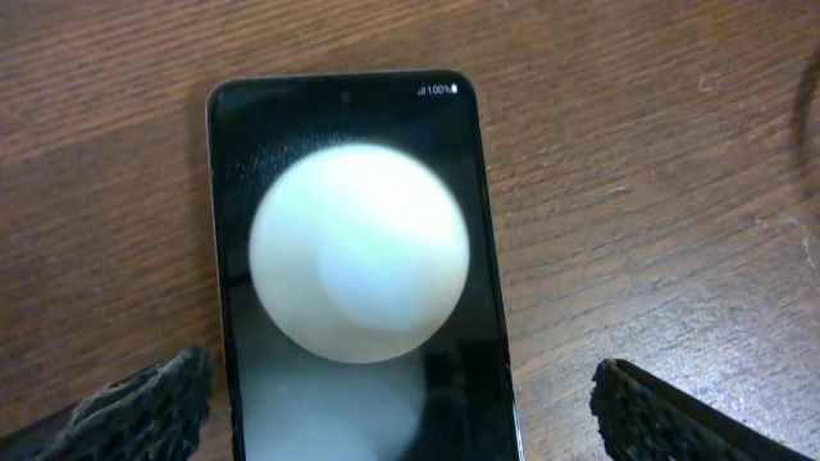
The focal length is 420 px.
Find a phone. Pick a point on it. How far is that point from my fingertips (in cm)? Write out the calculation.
Where the fingertips would meet: at (406, 378), depth ≈ 9.5 cm
Phone: at (365, 331), depth ≈ 10.7 cm
Forward = object depth - fingertip depth = 10.7 - 9.5 = 1.2 cm
Right of the fingertips ≈ -1.1 cm
Down from the fingertips ≈ -0.8 cm
Straight-line distance = √(forward² + right² + down²) = √(1.2² + (-1.1)² + (-0.8)²) = 1.8 cm
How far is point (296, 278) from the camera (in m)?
0.106
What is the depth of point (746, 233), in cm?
13.4
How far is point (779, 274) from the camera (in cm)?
13.4
